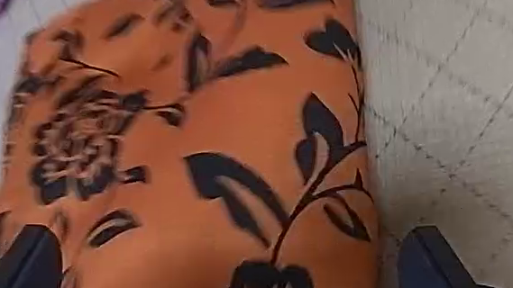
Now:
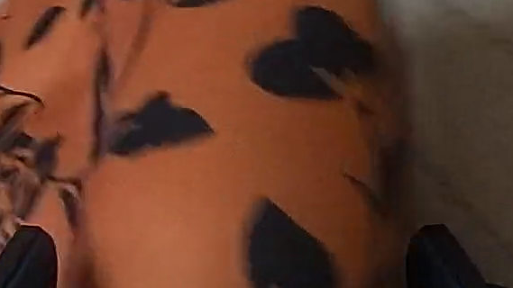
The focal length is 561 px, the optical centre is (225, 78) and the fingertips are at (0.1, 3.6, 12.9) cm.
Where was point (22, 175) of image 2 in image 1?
[112, 112]
